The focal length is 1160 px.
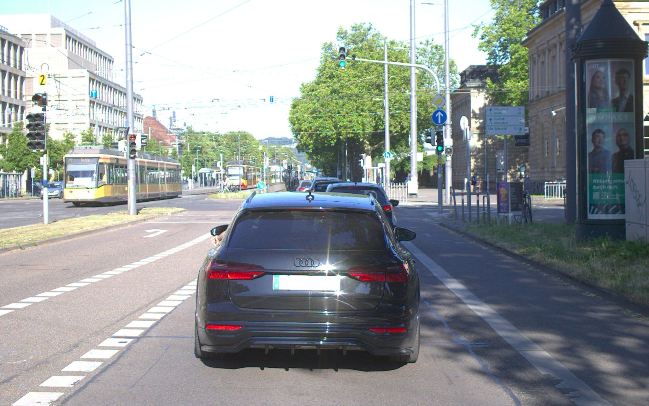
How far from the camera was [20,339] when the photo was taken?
36.0 ft

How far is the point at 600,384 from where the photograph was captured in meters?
9.04

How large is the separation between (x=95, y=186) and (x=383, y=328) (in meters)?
58.1

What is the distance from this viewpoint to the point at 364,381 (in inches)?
353

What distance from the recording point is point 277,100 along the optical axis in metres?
58.2

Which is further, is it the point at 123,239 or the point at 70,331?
the point at 123,239

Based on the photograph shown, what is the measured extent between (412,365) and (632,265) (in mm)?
10361

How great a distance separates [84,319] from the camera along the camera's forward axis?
12.5m

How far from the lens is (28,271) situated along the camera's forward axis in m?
18.7

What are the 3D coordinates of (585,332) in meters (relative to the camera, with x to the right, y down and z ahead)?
(2.75, 1.38, 12.11)

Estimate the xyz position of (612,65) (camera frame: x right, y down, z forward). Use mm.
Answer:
(6176, -2818, 24656)

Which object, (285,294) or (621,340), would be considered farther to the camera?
(621,340)

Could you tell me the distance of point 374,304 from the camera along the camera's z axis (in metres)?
8.75

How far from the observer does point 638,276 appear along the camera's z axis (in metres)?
16.8

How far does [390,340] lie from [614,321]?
524 centimetres

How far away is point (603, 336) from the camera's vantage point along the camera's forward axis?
1177cm

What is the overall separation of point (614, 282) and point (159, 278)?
22.2 ft

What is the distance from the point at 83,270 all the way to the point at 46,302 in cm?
481

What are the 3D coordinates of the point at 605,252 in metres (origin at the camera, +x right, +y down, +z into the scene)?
(4.99, 0.94, 20.37)

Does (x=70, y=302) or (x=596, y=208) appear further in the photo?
(x=596, y=208)

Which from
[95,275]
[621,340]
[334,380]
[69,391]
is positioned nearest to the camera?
[69,391]

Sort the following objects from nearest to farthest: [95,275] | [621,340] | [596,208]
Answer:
[621,340], [95,275], [596,208]

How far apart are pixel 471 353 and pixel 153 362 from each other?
292cm
